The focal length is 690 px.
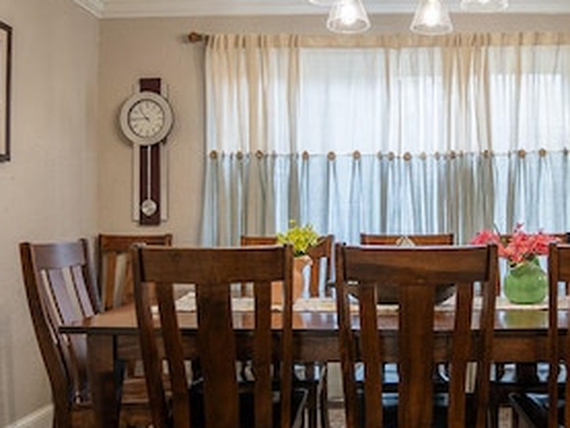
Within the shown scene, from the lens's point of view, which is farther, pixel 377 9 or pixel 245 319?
pixel 377 9

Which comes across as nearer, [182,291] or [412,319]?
[412,319]

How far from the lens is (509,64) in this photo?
4093 millimetres

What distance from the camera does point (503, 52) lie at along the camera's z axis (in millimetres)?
4100

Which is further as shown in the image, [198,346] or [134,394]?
[134,394]

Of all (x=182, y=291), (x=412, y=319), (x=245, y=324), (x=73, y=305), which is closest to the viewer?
(x=412, y=319)

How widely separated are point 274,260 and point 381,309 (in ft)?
2.03

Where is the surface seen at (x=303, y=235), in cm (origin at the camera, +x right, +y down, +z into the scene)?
(8, 8, 266)

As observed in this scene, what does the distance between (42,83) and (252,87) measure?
45.7 inches

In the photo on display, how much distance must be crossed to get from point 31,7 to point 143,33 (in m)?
0.83

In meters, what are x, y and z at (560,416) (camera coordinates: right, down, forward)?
(0.81, 0.60, 1.92)

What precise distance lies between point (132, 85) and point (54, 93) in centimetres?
61

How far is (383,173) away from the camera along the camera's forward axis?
13.7 feet

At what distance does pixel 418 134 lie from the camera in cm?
418

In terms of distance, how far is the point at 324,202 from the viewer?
4.23 meters

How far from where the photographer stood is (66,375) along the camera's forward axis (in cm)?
254

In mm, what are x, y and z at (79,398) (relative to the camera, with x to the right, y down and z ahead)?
(-743, 683, 2684)

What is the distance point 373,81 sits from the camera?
4.24m

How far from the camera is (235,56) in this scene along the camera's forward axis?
436cm

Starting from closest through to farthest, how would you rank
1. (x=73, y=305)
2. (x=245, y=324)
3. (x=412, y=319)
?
(x=412, y=319) → (x=245, y=324) → (x=73, y=305)

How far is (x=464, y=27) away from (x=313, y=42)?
935 millimetres

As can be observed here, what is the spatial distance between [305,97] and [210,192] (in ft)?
2.70

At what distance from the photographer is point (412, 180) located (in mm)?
4166
